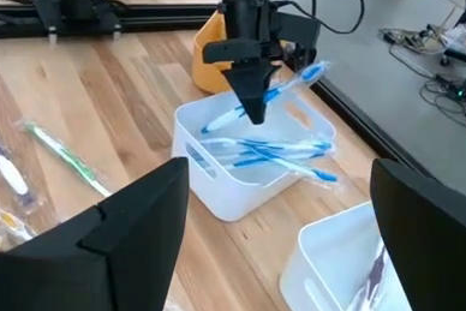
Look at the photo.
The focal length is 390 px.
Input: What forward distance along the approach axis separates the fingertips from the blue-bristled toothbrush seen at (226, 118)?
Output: approximately 39.8 centimeters
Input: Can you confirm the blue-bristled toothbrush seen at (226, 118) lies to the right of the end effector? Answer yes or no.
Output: no
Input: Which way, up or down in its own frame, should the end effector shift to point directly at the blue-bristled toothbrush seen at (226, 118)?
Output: down
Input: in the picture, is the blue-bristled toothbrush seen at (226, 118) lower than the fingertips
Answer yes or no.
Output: no
